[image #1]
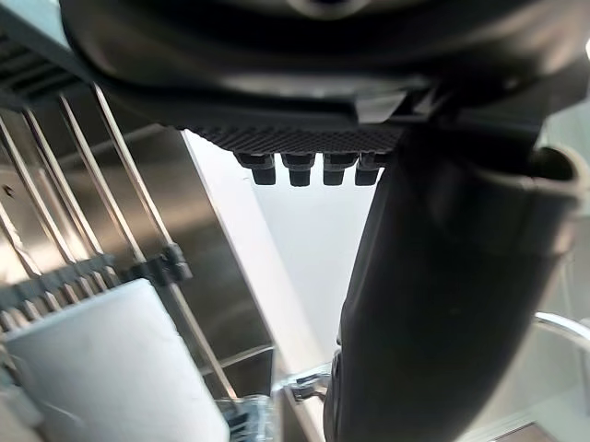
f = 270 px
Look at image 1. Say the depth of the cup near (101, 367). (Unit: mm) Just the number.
141
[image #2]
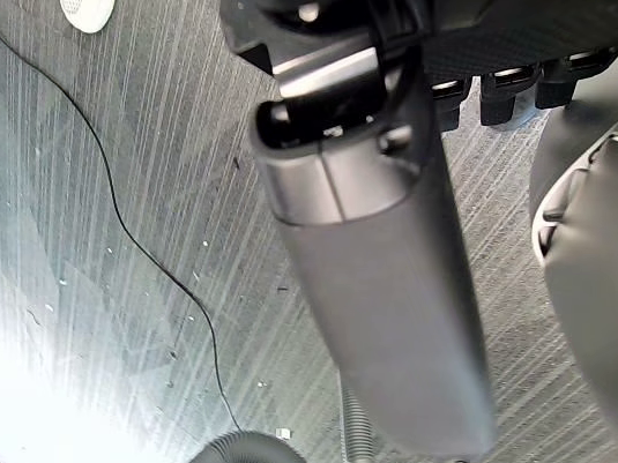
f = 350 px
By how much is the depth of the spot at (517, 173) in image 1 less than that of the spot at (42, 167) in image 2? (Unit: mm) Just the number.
851
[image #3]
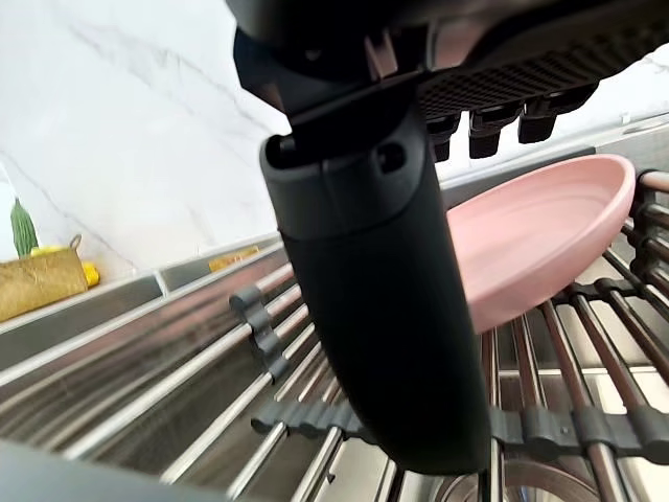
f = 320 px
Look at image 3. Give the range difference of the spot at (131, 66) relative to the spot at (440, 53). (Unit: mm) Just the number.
419
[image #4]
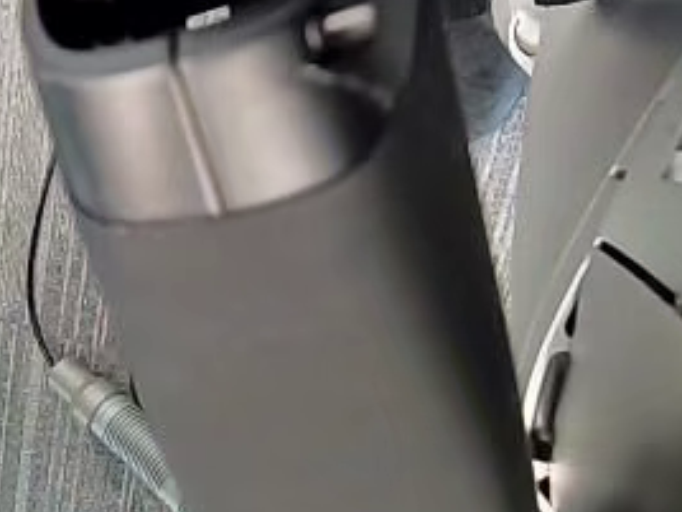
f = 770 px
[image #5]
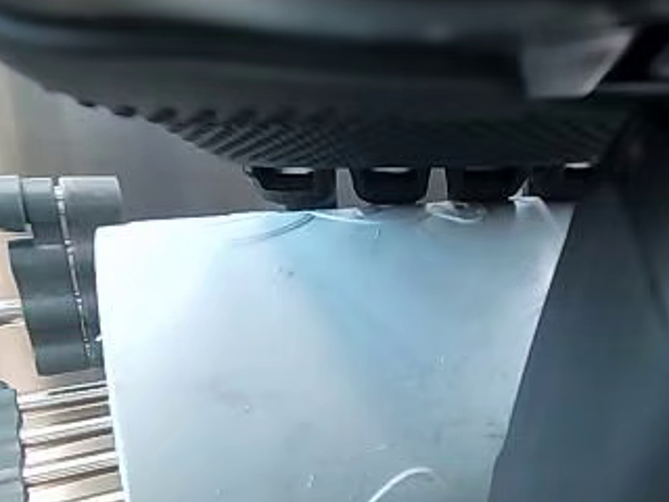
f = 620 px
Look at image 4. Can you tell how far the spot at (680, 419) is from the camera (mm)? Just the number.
70
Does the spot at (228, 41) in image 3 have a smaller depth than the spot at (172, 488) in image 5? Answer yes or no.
no
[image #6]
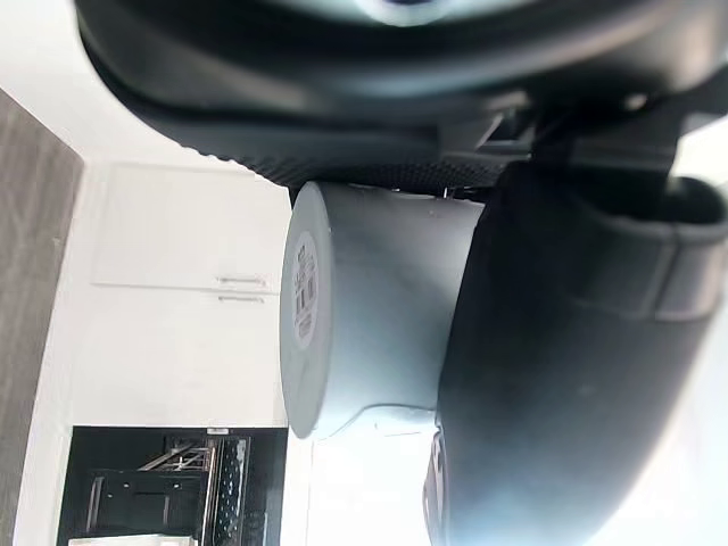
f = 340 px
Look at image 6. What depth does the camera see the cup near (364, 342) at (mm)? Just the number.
69
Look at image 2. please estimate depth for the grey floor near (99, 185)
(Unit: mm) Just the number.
843
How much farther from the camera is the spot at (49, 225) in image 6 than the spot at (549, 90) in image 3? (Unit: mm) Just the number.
942
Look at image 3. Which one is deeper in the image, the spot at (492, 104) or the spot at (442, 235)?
spot at (492, 104)
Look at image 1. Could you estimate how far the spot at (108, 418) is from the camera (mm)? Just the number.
137
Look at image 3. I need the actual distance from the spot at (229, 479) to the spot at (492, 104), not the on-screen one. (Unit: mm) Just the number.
153
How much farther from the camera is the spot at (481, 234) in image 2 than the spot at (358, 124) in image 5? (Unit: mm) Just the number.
449
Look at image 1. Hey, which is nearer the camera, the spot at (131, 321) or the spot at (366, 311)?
spot at (366, 311)
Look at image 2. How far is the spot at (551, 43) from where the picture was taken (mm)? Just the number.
59
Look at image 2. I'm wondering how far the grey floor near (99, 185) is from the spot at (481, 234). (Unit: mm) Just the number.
816
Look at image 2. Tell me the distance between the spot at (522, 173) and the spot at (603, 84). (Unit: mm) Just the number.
365
